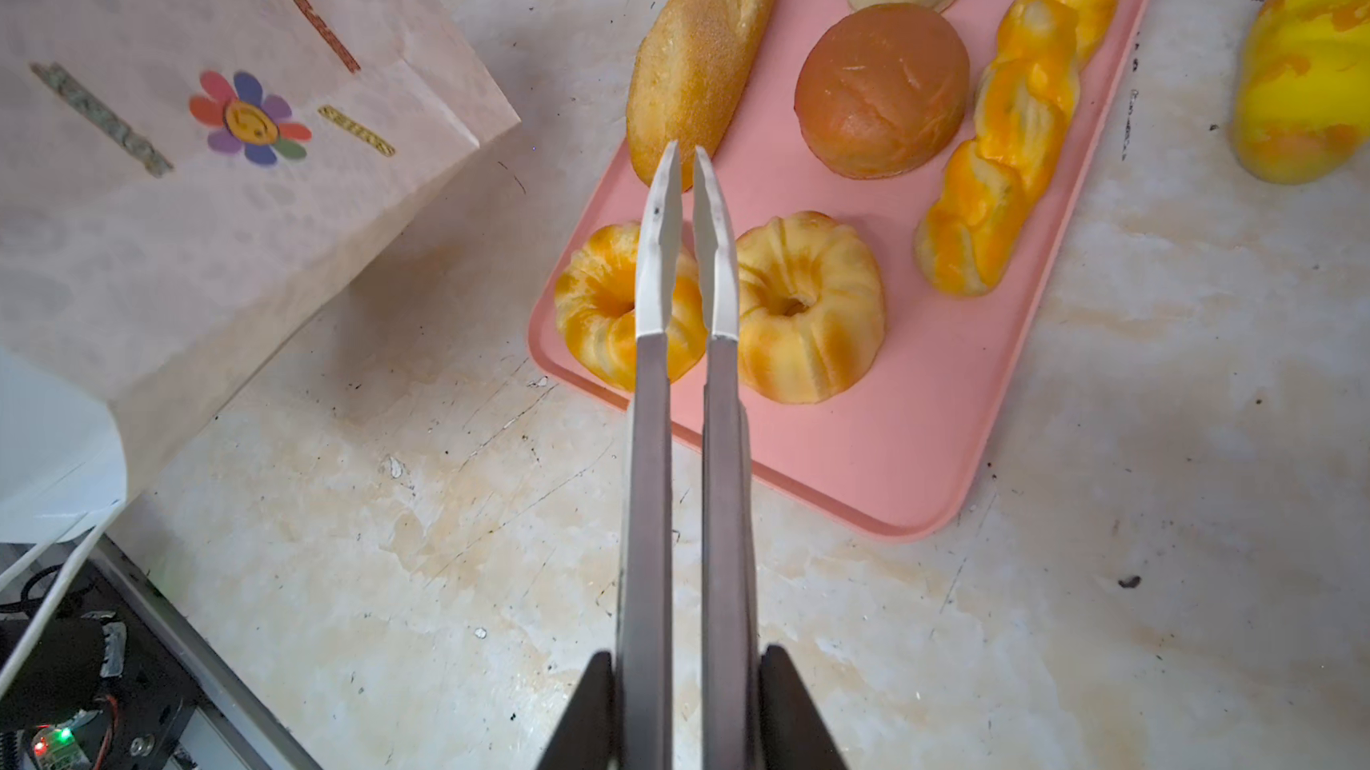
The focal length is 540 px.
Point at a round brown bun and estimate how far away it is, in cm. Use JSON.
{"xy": [880, 103], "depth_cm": 28.0}
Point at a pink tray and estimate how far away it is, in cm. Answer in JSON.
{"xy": [875, 456], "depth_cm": 26.7}
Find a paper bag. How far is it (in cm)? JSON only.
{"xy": [182, 133], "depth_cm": 21.1}
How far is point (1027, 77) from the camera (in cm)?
27.5
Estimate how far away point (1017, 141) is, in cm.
26.5
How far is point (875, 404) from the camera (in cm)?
27.5
